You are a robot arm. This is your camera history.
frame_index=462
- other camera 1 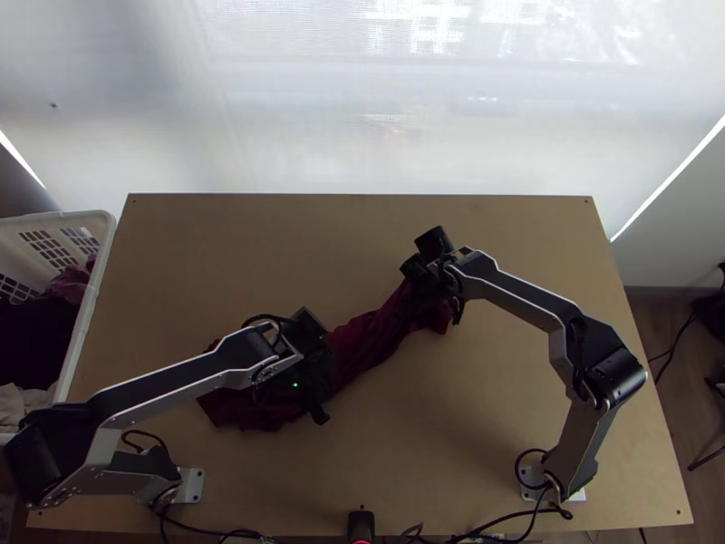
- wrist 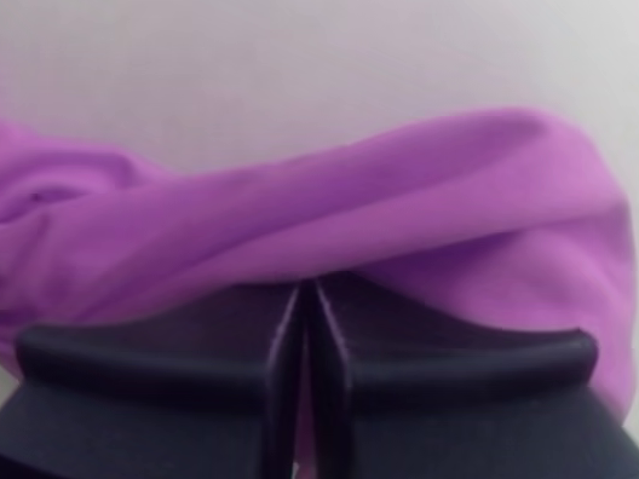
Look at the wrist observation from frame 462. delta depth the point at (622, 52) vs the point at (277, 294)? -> 32mm
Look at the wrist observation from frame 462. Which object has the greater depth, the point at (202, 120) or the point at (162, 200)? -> the point at (202, 120)
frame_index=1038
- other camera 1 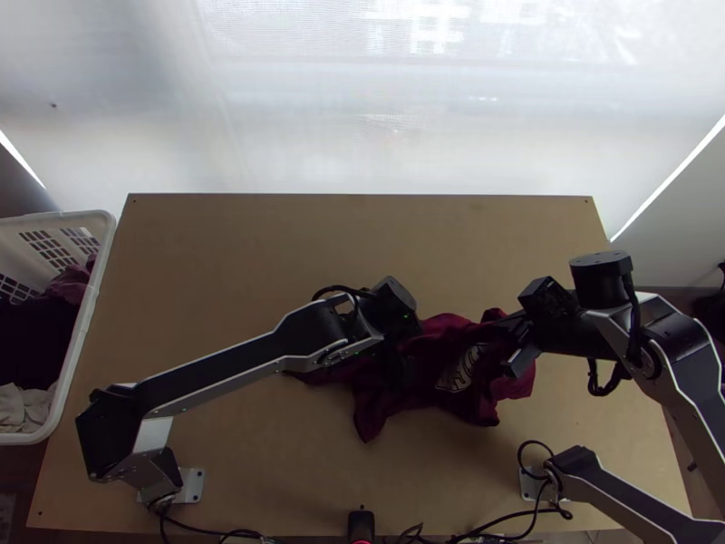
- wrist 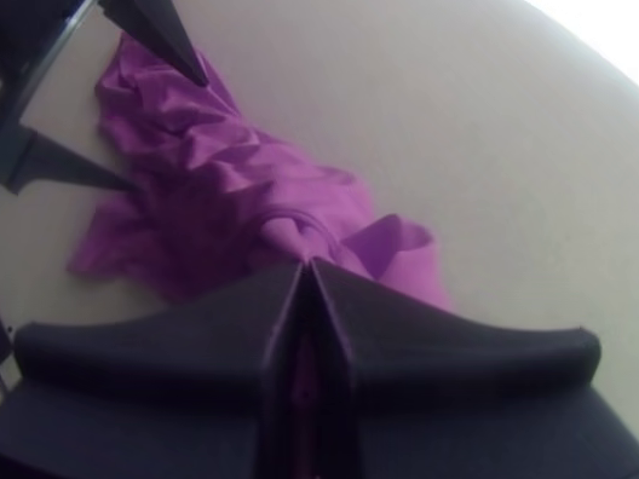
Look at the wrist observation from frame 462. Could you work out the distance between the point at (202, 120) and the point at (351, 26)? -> 62mm
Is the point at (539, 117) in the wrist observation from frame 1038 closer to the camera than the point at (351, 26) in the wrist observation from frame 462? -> no
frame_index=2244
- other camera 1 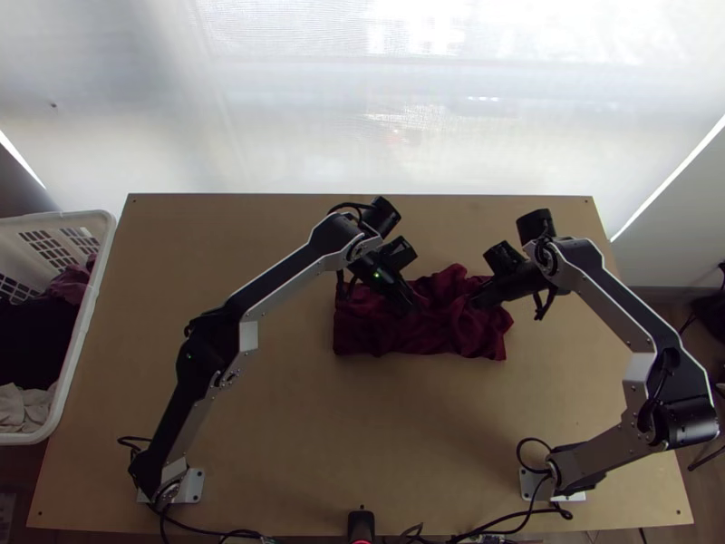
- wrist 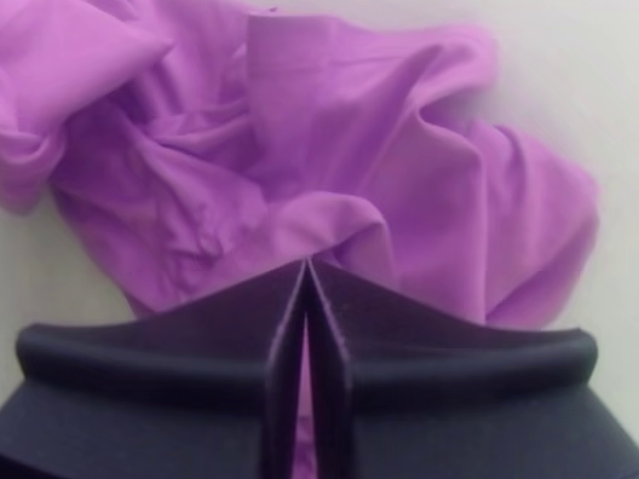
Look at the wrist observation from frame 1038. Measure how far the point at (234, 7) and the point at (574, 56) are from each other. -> 423mm
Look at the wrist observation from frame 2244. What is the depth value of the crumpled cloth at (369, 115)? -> 156mm
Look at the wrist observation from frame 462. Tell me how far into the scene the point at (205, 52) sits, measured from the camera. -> 137mm
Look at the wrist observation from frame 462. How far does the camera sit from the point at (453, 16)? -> 126mm
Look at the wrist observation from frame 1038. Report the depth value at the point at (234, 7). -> 436mm
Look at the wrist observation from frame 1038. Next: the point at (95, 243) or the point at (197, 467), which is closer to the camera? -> the point at (197, 467)
